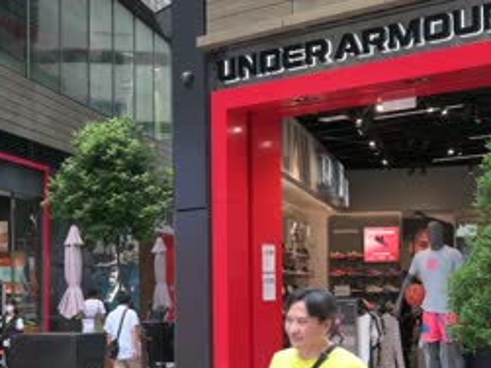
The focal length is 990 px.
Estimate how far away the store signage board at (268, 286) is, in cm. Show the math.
Edge pixels: (268, 272), (269, 301)
Actual size ≈ 30.4 cm
Apparent size = √((269 - 268)² + (301 - 272)²) = 29 px
Distance = focal length · actual size / apparent size = 990 · 30.4 / 29 = 1037.8 cm
